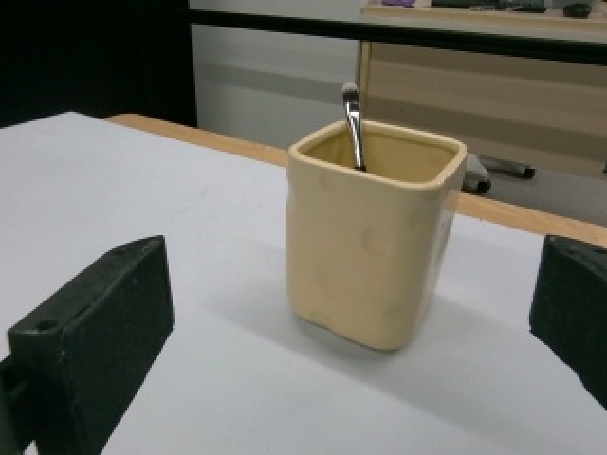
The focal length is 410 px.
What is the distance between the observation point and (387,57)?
136.3 cm

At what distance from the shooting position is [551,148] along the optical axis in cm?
123.6

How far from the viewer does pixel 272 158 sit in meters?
0.547

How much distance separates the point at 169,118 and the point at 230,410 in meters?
1.579

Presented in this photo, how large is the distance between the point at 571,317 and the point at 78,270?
31.0 cm

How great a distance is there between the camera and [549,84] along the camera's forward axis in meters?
1.156

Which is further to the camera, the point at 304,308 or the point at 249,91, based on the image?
the point at 249,91

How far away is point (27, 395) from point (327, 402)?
0.170 meters

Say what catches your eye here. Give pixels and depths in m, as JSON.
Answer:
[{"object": "brush", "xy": [351, 122], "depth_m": 0.252}, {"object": "cup", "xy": [372, 243], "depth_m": 0.197}]

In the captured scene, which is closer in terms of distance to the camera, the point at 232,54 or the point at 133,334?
the point at 133,334

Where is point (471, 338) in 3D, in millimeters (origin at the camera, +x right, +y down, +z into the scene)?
(102, 68, 248)

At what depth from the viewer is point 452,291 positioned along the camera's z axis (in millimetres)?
287

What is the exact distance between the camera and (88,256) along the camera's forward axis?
31.6cm

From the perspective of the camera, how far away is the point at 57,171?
44.8cm

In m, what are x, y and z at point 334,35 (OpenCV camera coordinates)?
(0.084, -0.514, 1.094)

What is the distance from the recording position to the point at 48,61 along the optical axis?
1.220 m

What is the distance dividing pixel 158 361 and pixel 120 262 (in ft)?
0.562

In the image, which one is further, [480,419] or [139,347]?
[480,419]
